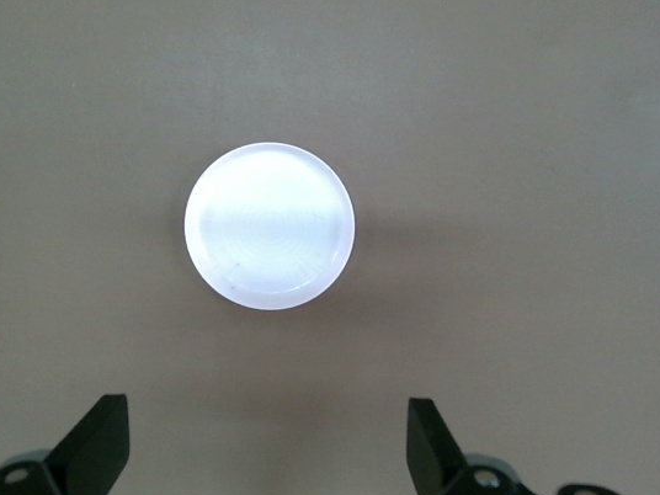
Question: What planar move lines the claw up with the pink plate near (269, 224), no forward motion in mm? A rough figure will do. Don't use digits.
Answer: left: twenty-four millimetres / up: thirty millimetres

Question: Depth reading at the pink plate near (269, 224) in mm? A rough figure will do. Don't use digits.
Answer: five hundred twenty-seven millimetres

